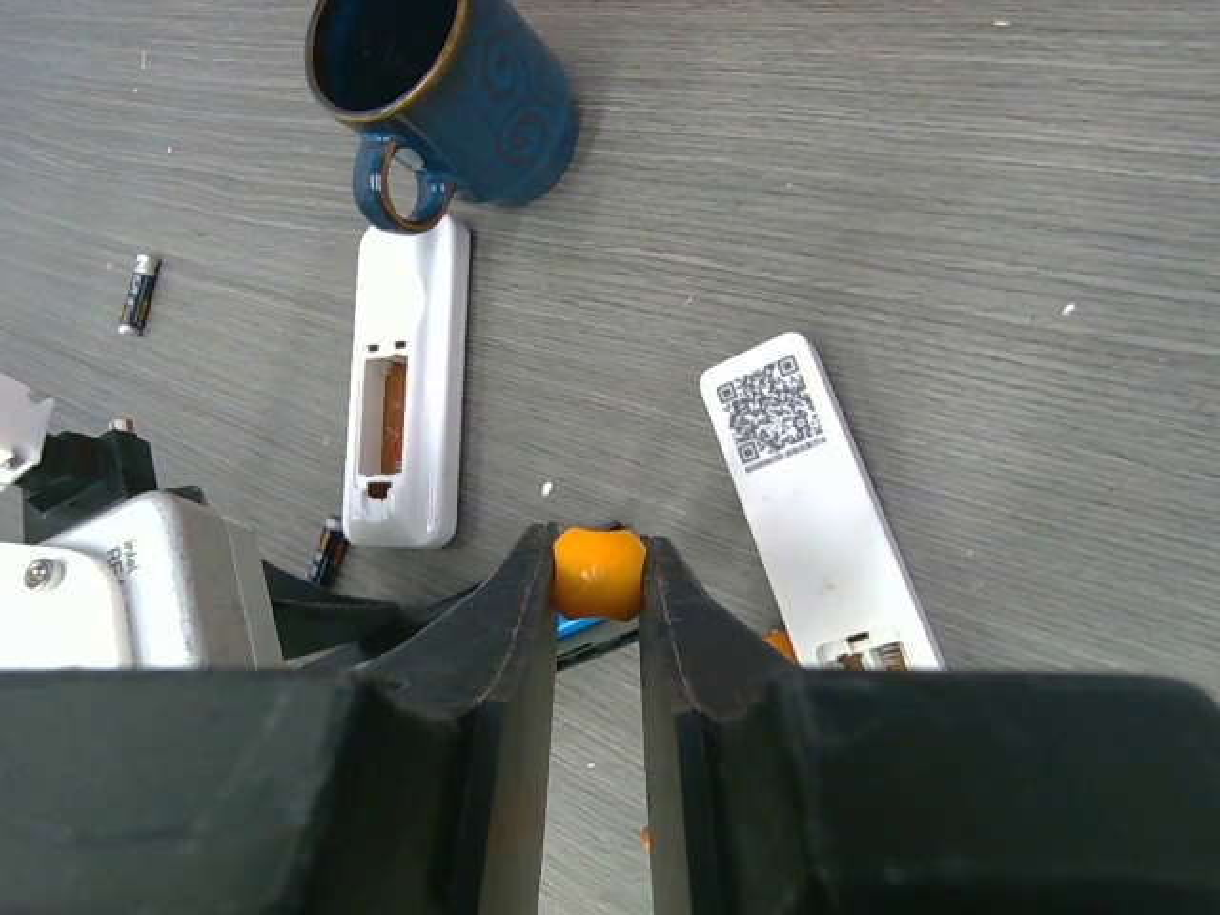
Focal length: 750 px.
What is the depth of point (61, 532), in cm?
13.2
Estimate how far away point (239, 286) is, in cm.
36.1
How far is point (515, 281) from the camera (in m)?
0.289
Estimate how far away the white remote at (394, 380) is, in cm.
30.1
